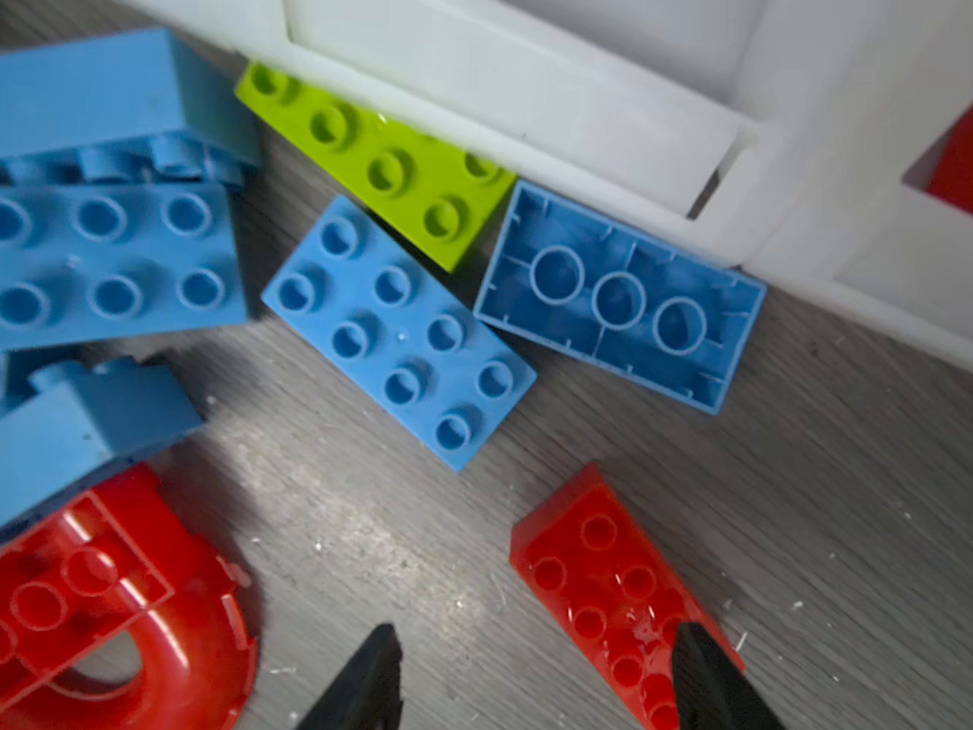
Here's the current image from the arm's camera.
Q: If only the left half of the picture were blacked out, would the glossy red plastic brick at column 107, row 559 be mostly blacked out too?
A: Yes.
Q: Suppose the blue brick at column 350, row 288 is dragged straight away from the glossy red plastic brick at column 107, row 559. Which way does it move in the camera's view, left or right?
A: Right.
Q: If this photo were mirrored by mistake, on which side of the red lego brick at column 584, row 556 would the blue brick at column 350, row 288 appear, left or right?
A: Right.
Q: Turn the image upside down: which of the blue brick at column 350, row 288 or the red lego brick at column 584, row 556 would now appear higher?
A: The red lego brick.
